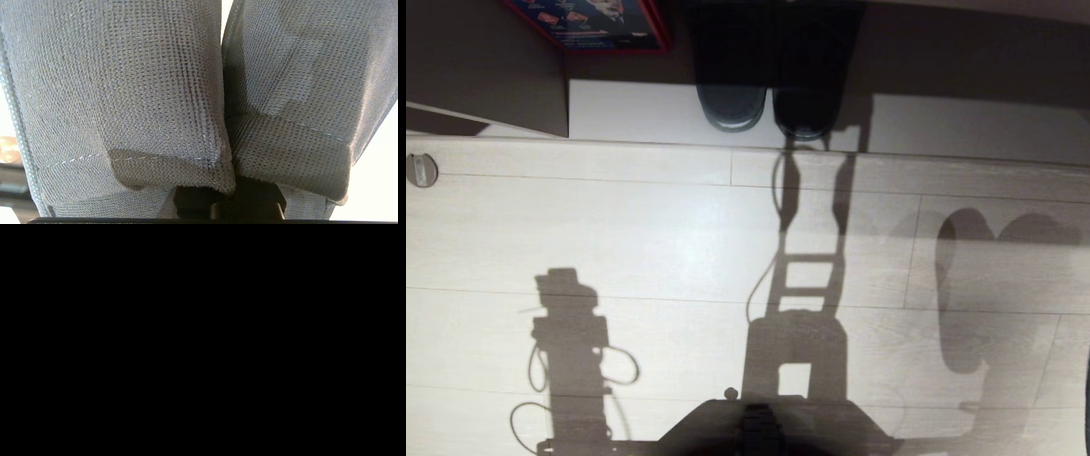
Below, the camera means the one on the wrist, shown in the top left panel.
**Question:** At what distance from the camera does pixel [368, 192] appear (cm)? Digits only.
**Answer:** 48.0

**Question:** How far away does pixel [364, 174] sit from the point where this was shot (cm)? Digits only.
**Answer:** 45.6

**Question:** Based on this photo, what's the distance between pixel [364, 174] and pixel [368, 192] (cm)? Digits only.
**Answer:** 6.3

